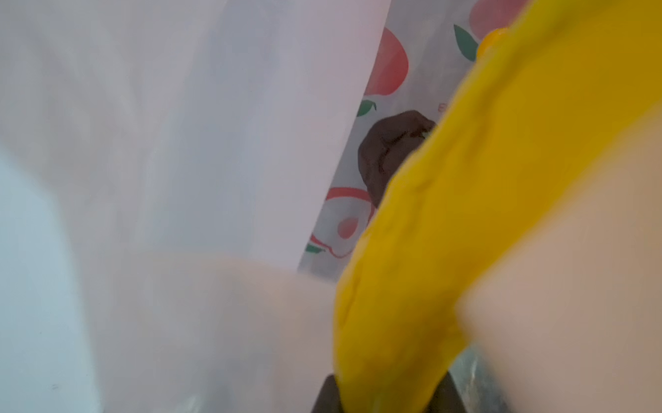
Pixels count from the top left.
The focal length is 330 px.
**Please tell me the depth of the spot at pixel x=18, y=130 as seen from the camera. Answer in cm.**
~37.3 centimetres

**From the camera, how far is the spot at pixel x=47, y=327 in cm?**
~42.4 centimetres

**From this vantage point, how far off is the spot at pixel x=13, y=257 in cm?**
~39.2 centimetres

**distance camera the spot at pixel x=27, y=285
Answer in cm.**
~40.5 centimetres

